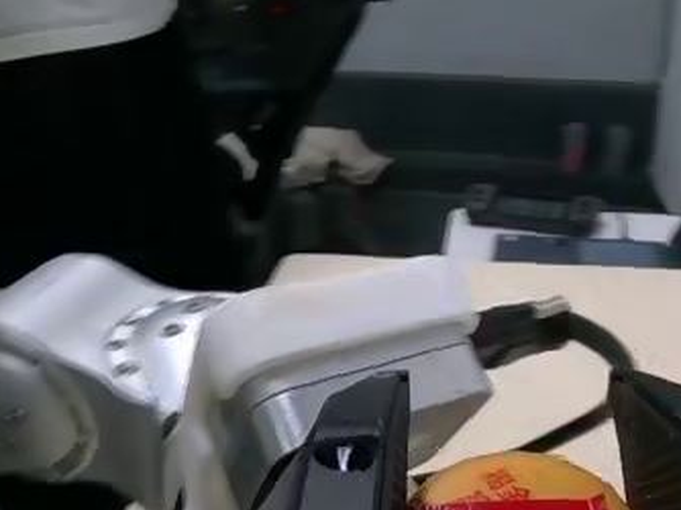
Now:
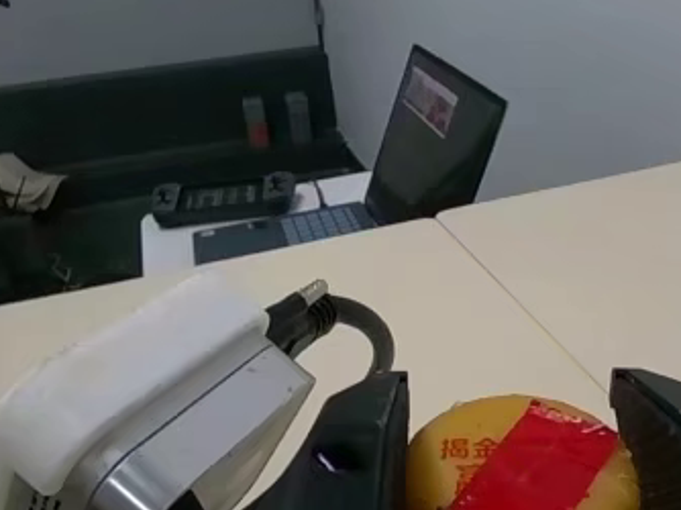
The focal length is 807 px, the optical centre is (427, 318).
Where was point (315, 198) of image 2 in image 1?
[618, 229]
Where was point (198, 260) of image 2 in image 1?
[493, 258]
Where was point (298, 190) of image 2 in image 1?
[603, 218]
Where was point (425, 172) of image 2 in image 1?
out of view
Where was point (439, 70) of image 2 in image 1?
out of view
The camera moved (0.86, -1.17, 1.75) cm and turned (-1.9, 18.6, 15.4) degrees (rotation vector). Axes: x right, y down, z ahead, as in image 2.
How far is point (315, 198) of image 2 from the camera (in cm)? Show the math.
Match in image 1: (618, 229)
Lens distortion: small
Corrected for the turn = (618, 229) rotated by (1.9, -18.6, -15.4) degrees = (322, 192)
Shift in x = 322 - 315 = 7 px, too small to triangulate
Depth by eye ≈ 110.1 cm
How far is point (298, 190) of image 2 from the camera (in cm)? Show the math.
Match in image 1: (603, 218)
Lens distortion: small
Corrected for the turn = (603, 218) rotated by (1.9, -18.6, -15.4) degrees = (305, 184)
Shift in x = 305 - 298 = 7 px, too small to triangulate
Depth by eye ≈ 113.4 cm
